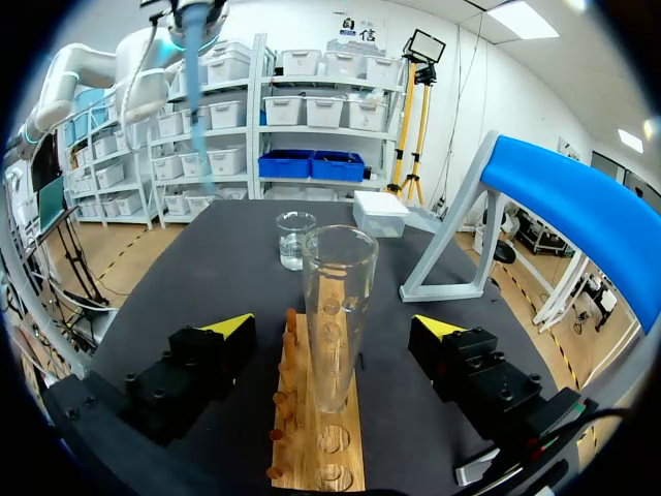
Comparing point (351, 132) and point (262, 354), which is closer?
point (262, 354)

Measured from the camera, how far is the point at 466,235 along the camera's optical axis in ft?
7.677

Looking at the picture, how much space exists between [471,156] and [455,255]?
2.453m

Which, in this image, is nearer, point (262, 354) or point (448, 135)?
point (262, 354)

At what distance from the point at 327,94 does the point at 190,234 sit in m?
1.884

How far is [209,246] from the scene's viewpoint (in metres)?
0.403

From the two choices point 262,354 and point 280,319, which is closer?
point 262,354

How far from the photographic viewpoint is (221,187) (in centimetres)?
196.9

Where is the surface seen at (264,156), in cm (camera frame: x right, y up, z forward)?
(-61.2, 74.3, 173.4)

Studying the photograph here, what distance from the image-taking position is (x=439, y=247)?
0.273 m

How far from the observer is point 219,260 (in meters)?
0.368

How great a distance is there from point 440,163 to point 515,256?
139.9cm

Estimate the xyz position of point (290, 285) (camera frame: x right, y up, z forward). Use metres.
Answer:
(-0.070, -0.069, 0.335)

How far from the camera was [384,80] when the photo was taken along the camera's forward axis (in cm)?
132.4

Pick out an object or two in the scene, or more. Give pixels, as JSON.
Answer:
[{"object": "test tube", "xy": [337, 310]}]

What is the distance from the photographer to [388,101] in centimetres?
173.7

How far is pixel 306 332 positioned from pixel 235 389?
0.110m

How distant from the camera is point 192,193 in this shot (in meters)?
1.841
